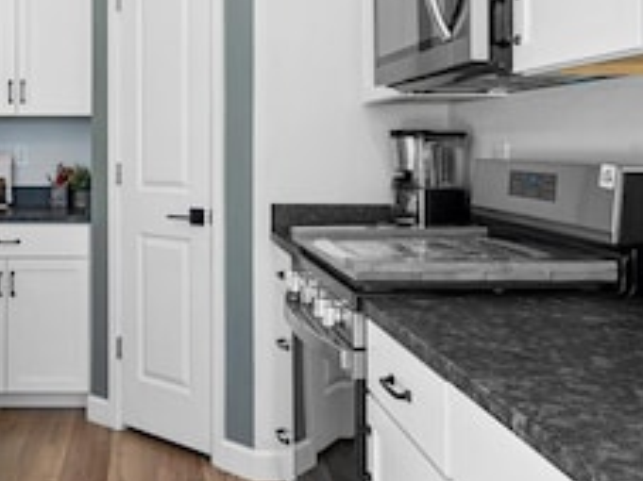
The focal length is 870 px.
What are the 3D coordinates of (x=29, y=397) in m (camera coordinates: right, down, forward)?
(-1.36, 0.73, 3.97)

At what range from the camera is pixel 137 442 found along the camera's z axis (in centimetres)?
357

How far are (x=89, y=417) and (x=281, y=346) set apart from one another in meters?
1.18

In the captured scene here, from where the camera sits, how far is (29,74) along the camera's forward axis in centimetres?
405

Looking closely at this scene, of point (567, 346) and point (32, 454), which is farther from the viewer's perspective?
point (32, 454)

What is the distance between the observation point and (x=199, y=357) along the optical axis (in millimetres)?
3378

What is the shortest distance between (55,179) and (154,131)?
1146mm

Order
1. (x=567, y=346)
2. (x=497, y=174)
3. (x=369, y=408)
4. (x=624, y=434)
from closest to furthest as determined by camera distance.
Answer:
(x=624, y=434) → (x=567, y=346) → (x=369, y=408) → (x=497, y=174)

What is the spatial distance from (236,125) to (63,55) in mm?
1390

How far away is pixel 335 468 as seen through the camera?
207 centimetres

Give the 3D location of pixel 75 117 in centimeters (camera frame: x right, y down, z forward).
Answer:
(-127, -63, 428)

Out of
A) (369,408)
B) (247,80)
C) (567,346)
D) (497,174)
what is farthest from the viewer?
(247,80)

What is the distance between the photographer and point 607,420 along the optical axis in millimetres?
1124

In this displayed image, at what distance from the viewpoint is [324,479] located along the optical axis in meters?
2.18

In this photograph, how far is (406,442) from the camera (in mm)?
1625

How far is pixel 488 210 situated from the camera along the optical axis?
265cm

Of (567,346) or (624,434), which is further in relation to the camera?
(567,346)

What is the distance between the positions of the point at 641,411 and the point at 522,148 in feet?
5.11

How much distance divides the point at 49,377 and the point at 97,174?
1014 mm

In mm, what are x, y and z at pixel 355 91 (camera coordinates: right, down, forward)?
(111, -546, 3190)

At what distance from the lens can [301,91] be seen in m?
3.15

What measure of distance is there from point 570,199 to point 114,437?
7.42 ft

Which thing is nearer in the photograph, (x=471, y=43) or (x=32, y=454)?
(x=471, y=43)
